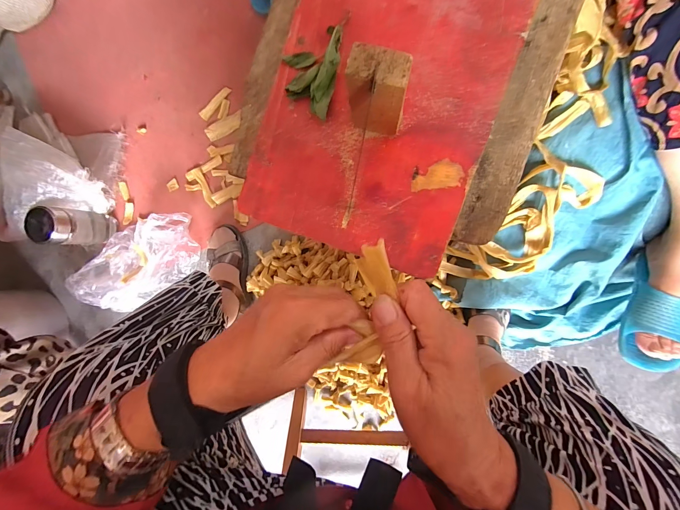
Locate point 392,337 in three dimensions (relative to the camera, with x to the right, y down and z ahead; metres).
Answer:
(0.034, 0.053, 0.189)

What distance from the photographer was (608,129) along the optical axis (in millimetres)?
465

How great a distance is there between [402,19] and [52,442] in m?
0.381

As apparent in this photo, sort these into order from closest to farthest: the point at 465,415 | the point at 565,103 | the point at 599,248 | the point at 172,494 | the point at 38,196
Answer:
the point at 465,415, the point at 172,494, the point at 565,103, the point at 599,248, the point at 38,196

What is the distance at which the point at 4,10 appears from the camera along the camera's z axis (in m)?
0.640

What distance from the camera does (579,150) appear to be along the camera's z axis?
488mm

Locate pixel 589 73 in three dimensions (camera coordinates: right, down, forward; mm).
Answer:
(399, -290, 474)

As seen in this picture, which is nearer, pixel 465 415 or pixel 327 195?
pixel 465 415

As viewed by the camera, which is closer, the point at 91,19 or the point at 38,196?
the point at 38,196

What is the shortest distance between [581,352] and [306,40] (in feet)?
2.521

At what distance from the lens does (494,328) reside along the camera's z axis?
0.583 metres

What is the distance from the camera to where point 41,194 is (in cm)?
58.6

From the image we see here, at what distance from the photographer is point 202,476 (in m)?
0.286

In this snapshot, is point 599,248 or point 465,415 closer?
point 465,415

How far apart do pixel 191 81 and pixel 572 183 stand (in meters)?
0.827

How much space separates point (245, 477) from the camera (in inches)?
12.03

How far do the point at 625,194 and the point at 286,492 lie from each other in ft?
2.115

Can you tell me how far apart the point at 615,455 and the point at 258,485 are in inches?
12.68

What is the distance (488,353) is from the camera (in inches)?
21.17

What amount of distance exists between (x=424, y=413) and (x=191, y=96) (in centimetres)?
81.6

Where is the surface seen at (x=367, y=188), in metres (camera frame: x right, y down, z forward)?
(0.021, -0.051, 0.229)

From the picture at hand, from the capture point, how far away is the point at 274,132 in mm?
235

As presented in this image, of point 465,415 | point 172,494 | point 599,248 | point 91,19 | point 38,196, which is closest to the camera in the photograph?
point 465,415
